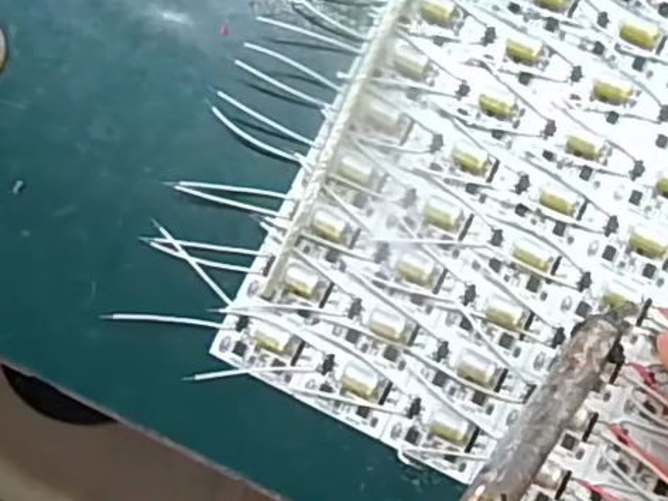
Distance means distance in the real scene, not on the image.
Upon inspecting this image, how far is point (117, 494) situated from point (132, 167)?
0.847 m

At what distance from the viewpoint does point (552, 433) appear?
8.01 inches

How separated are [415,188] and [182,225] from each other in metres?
0.087

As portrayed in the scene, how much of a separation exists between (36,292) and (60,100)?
0.241 feet

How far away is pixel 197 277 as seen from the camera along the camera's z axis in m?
0.295

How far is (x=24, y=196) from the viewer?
0.307m

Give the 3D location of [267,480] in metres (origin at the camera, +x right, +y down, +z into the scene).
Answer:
(-0.023, 0.083, 0.290)

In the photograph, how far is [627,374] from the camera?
273 mm

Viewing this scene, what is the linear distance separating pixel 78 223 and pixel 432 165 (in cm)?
13.5

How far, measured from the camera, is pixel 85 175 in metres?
0.305

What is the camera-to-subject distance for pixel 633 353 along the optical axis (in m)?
0.273

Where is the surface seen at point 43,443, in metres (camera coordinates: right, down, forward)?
(-0.372, 0.249, 1.056)

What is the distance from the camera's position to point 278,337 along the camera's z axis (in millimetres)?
287

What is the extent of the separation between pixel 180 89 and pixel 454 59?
103 millimetres

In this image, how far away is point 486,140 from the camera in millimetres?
286

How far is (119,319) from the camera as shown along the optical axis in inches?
11.53

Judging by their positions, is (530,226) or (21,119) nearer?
(530,226)

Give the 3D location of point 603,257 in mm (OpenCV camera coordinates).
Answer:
(97, 3, 278)

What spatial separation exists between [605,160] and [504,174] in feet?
0.120
